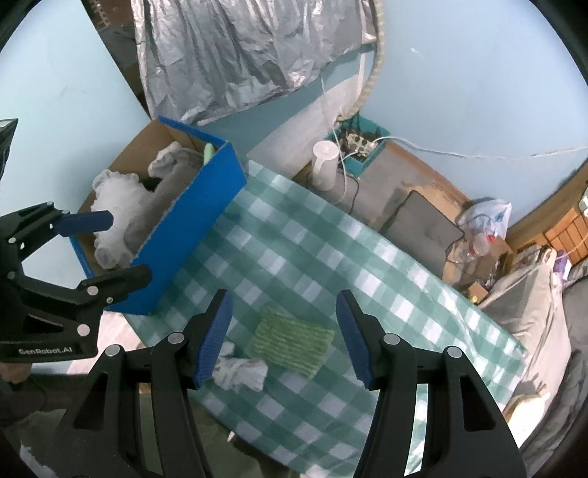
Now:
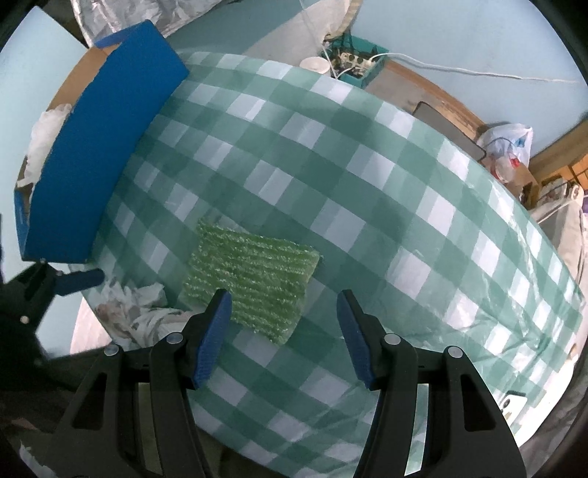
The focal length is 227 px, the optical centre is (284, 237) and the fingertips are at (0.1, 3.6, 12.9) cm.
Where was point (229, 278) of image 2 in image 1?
[284, 342]
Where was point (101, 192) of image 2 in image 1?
[172, 266]
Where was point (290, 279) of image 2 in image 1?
[319, 344]
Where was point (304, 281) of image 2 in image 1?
[326, 346]
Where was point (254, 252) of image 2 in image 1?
[299, 329]
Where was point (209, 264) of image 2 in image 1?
[271, 334]
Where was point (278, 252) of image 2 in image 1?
[312, 329]
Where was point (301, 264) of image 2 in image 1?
[325, 337]
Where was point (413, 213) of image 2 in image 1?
[388, 310]
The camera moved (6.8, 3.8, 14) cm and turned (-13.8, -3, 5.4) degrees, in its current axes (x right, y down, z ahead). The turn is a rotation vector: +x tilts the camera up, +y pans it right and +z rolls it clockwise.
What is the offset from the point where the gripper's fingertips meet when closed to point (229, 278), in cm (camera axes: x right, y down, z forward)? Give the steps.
Same point in image 1: (284, 342)
Lens distortion: small
With the camera's turn undone = (284, 342) rotated by (13.8, 3, -5.4) degrees = (302, 280)
Disparity in x = 302 - 229 = 73 px
Pixels from centre = 302 - 284 = 18 px
Depth = (focal length * move right - pixels from centre * move ahead) / disparity = (227 * 6.8 - 18 * 14) / 73 = (1543.6 - 252) / 73 = 1291.6 / 73 = 17.7 cm
Right of the camera: about -4.4 cm
Down from the camera: about 3.3 cm
Offset = (right, down, depth) - fingertips = (-4.4, 3.3, 17.7) - (0.1, 3.6, 12.9) = (-4.5, -0.3, 4.8) cm
Between the fingers? no
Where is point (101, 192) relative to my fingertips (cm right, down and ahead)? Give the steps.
Same point in image 1: (172, 266)
Lens distortion: too large to triangulate
Estimated depth: about 20.9 cm
Right of the camera: about -22.9 cm
Down from the camera: about -5.7 cm
Offset = (right, down, depth) - fingertips = (-22.9, -5.7, 20.9) - (0.1, 3.6, 12.9) = (-23.0, -9.3, 8.0) cm
Between the fingers? no
